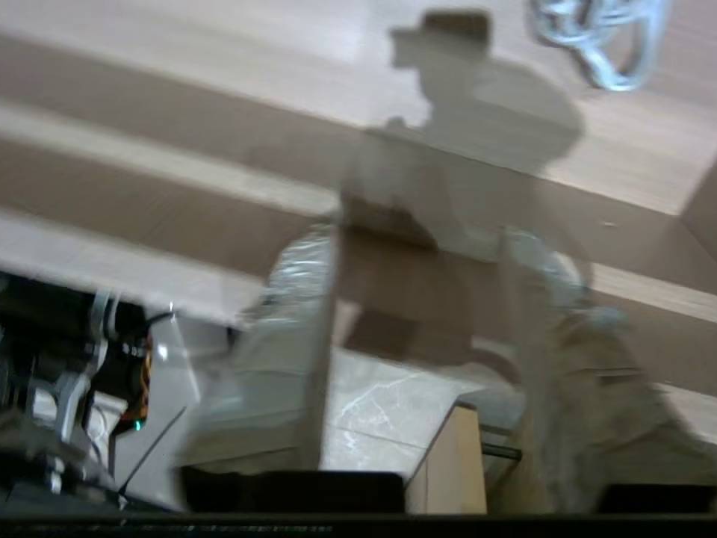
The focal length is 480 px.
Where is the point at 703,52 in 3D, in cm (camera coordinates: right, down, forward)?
(22.2, -14.0, 29.9)

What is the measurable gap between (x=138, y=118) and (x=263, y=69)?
0.12 metres

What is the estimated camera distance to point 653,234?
322mm

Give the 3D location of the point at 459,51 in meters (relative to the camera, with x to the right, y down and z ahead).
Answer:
(0.069, -0.148, 0.324)

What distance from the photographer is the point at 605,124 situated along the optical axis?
333 mm

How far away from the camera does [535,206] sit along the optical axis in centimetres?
32.2

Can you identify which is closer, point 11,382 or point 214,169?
point 214,169

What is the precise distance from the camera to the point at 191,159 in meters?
0.25

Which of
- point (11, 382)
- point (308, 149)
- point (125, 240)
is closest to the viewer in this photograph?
point (125, 240)

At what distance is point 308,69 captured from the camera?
0.35 metres

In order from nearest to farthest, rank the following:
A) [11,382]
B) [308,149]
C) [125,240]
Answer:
[125,240] < [308,149] < [11,382]

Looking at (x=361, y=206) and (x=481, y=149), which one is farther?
(x=481, y=149)

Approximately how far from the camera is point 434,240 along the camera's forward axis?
25.9 centimetres

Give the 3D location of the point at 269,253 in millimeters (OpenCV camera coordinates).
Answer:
(-39, -7, 219)

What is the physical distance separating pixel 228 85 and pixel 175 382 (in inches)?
13.97

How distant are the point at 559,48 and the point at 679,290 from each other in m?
0.17

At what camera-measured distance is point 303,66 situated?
346 mm

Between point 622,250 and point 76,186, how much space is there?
30.3 cm

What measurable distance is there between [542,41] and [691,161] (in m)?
0.14

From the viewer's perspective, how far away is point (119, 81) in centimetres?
29.6

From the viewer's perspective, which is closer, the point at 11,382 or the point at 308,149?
the point at 308,149

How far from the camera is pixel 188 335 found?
1.761ft

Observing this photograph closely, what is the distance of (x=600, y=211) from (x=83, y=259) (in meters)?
0.32
